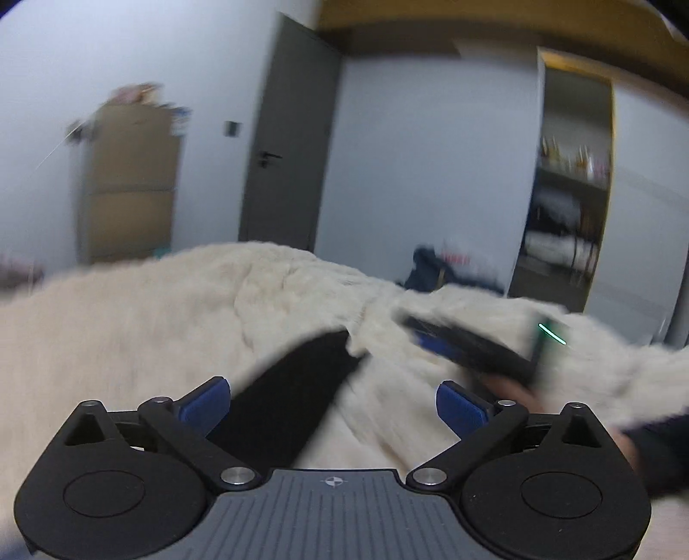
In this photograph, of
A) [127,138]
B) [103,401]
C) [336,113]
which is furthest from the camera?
[336,113]

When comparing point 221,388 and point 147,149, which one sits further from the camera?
point 147,149

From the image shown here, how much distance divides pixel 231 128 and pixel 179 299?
1.588 m

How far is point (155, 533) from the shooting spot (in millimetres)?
40

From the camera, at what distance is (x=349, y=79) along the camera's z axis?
2230mm

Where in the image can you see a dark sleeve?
(655, 457)

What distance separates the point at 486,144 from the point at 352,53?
142.6 cm

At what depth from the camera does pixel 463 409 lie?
112 millimetres

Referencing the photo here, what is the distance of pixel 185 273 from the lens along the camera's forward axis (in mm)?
713

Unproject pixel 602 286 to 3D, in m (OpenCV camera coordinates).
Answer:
(1.673, -0.137, 1.491)

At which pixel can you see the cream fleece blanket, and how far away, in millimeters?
(172, 319), 544 millimeters

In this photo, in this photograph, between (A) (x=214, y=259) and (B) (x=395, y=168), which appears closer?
(A) (x=214, y=259)

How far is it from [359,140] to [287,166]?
642 mm

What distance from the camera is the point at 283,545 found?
0.043 meters

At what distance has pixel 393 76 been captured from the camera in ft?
6.684

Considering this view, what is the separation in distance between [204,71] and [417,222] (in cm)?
177.0

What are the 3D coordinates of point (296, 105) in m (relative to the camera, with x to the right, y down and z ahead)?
(-0.269, -1.479, 2.021)

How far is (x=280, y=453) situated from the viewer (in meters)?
0.324

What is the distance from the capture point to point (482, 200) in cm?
194.9
